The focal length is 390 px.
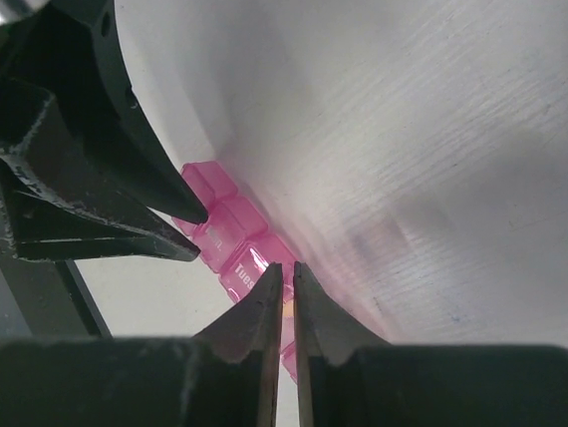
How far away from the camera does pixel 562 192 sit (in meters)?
0.138

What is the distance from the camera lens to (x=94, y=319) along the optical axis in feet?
1.229

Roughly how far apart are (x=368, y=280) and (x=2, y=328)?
549mm

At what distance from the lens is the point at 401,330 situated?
0.618ft

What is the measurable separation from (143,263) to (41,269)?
18.4 centimetres

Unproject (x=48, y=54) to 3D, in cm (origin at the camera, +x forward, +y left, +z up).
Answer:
(13.2, 7.9, 5.3)

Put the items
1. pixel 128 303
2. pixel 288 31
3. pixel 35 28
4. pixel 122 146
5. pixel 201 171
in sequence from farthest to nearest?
pixel 128 303 → pixel 201 171 → pixel 288 31 → pixel 122 146 → pixel 35 28

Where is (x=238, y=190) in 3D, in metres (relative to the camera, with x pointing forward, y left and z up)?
(0.230, 0.027, 0.014)

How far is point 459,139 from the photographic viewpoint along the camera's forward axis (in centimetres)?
15.5

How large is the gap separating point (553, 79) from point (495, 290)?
8.3 cm

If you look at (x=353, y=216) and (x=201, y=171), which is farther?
(x=201, y=171)

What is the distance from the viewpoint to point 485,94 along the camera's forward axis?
0.146 meters

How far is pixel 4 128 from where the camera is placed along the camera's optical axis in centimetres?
9.9

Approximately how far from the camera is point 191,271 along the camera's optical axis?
10.70 inches

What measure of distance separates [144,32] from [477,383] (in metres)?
0.270

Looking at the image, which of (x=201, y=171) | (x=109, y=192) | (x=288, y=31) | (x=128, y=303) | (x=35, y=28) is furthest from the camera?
(x=128, y=303)

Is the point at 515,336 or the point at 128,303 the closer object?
the point at 515,336

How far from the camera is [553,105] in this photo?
0.442ft

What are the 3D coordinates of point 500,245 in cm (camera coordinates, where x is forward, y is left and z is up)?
(15.4, -8.7, -1.3)

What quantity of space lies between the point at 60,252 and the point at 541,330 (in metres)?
0.209

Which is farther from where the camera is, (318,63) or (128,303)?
(128,303)

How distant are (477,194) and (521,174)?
0.017m

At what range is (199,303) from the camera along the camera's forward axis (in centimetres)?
27.4
